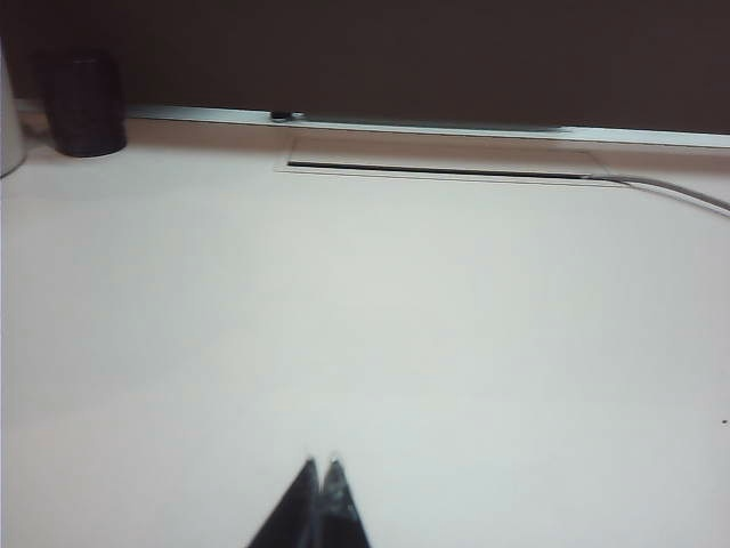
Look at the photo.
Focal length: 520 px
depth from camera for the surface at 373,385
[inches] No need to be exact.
In this image, the depth of the surface at 373,385 is roughly 12in.
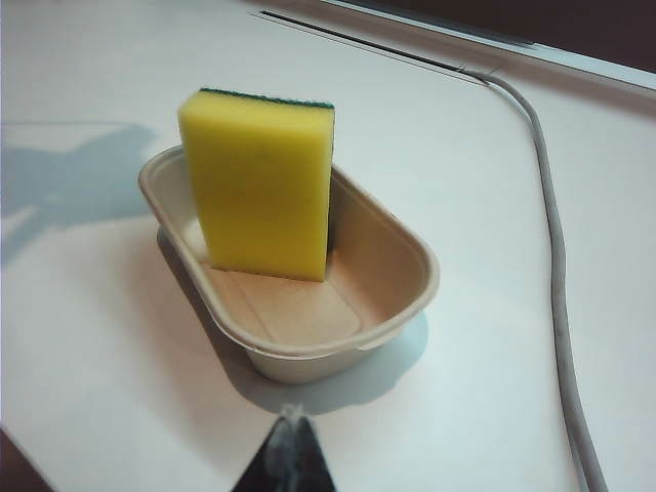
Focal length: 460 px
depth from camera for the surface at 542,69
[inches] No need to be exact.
In this image, the depth of the surface at 542,69 is roughly 24in.
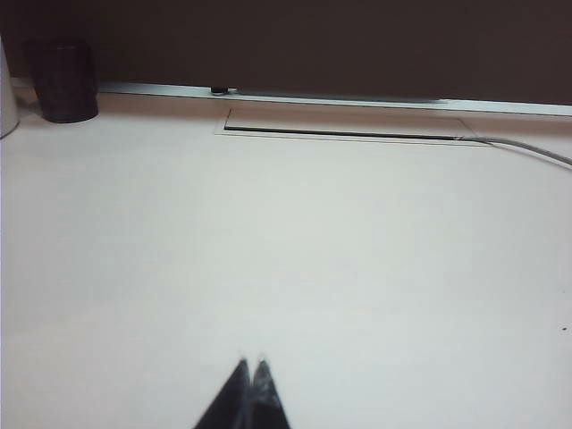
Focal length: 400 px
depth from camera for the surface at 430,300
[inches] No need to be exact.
In this image, the depth of the surface at 430,300 is roughly 12in.
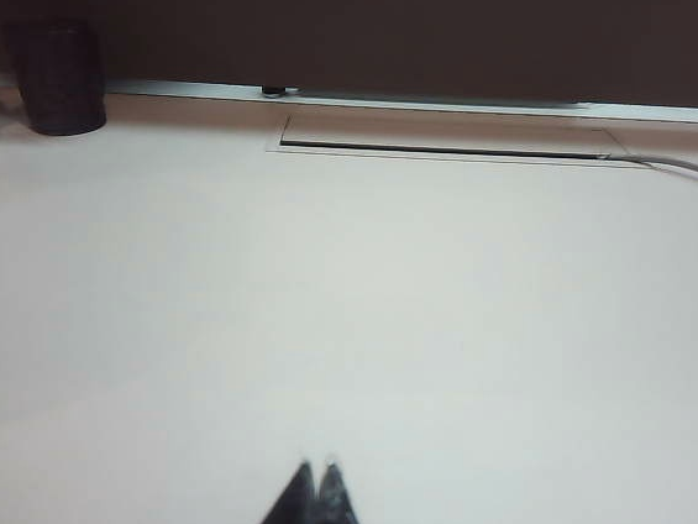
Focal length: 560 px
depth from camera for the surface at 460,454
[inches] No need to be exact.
In this image, the depth of the surface at 460,454 is roughly 11in.
